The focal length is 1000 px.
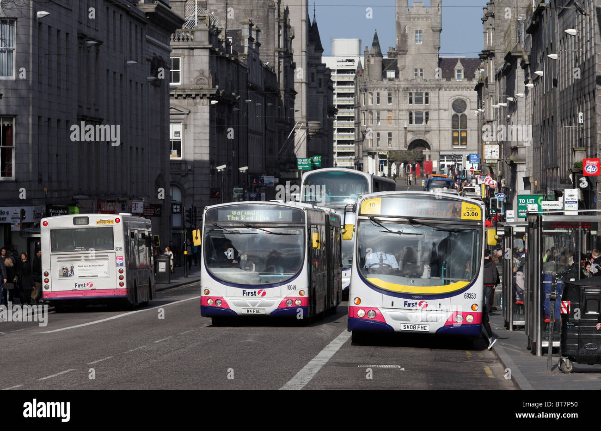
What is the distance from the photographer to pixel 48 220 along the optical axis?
90.1 ft

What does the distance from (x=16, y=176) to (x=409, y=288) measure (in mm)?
23009

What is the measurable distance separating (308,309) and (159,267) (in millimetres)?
23283

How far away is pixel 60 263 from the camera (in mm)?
27500

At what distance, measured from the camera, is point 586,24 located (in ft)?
140

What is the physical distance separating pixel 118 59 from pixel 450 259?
1403 inches

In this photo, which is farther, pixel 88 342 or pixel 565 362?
pixel 88 342

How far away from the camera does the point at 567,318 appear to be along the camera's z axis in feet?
47.1

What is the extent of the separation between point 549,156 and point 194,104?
31158 millimetres

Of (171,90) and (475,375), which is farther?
(171,90)

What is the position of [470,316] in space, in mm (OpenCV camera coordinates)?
(3105, 1833, 18219)

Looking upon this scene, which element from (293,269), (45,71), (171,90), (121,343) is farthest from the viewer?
(171,90)

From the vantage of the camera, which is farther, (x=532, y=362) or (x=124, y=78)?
(x=124, y=78)

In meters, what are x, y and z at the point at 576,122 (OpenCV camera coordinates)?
(12.69, -4.27, 46.00)

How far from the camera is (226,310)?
846 inches

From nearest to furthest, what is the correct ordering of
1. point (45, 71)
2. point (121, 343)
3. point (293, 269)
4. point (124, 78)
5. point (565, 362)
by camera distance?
point (565, 362) → point (121, 343) → point (293, 269) → point (45, 71) → point (124, 78)

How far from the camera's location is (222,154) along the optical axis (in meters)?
75.1

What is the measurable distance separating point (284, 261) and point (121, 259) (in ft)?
24.7

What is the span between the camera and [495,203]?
139 feet

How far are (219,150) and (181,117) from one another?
14.7ft

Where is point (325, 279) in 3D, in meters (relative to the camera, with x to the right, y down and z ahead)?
(0.61, 1.58, 24.70)

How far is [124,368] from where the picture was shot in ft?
47.0

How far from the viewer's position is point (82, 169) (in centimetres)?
4534
